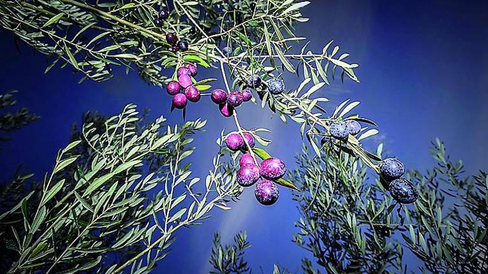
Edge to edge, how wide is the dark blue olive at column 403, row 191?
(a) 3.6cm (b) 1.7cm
(b)
